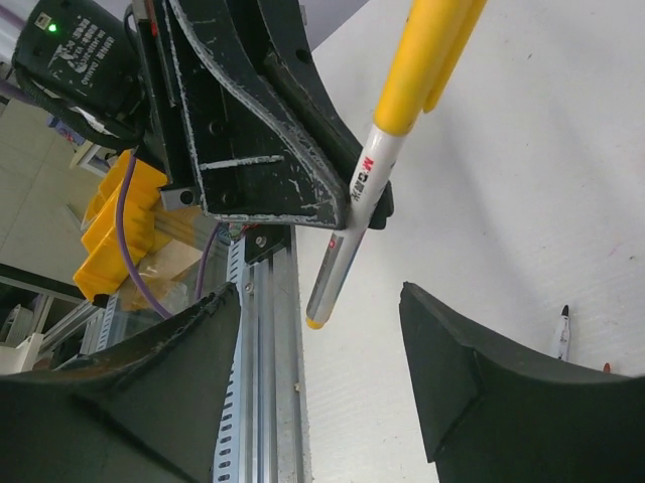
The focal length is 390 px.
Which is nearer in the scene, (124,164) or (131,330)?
(131,330)

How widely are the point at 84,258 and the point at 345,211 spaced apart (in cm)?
283.2

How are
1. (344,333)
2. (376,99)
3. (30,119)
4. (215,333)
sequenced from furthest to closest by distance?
(30,119) > (376,99) > (344,333) > (215,333)

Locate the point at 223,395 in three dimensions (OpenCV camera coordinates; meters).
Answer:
(-0.032, 0.049, 0.125)

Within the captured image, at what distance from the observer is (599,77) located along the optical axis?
276 mm

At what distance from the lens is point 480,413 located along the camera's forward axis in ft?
0.246

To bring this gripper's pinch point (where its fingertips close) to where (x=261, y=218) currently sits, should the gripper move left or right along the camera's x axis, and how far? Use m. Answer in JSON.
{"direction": "left", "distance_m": 0.023}

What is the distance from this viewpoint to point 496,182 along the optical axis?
0.972ft

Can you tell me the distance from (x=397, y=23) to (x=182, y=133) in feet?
1.324

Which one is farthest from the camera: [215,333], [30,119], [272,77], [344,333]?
[30,119]

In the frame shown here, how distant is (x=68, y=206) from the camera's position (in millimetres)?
2483

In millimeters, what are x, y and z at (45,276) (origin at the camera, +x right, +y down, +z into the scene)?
(-1663, 191, 2320)

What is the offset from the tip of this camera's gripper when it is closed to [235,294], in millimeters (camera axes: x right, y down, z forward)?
(-31, 1, -7)

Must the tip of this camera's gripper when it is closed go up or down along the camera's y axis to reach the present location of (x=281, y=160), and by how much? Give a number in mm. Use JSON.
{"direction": "up", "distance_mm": 47}

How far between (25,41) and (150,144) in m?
0.079

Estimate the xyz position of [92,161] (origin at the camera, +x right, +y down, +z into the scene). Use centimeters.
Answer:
(-119.3, -42.7, 200.1)

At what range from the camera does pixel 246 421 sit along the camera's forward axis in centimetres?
37.0

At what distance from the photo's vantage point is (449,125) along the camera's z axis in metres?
0.351

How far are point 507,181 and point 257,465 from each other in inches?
12.29

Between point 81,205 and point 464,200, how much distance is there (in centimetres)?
281.9

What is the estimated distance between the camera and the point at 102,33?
0.207 meters

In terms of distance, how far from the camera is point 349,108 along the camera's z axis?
1.542ft

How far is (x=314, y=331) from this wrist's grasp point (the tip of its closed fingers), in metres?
0.217

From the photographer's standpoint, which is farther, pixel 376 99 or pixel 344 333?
pixel 376 99

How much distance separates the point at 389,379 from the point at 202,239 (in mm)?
421

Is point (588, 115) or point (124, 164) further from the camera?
point (124, 164)

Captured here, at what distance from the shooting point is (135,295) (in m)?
0.691
